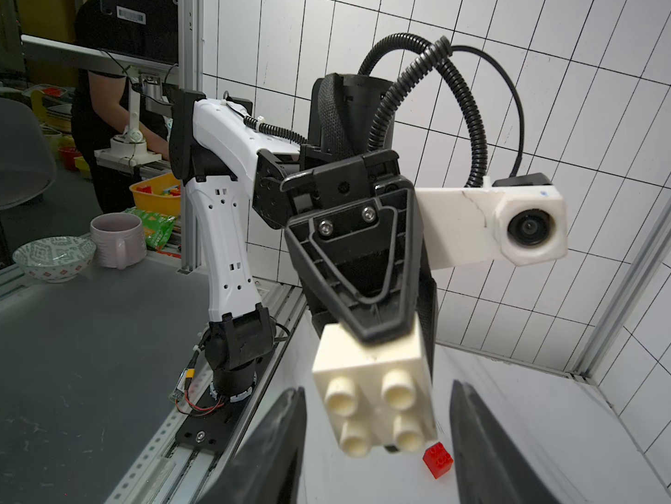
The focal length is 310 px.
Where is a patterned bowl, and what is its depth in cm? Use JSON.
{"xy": [51, 258], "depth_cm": 61.8}
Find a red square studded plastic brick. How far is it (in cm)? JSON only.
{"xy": [438, 460], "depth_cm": 48.0}
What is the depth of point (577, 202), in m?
0.67
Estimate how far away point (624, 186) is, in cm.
65.3
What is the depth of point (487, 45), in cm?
57.8
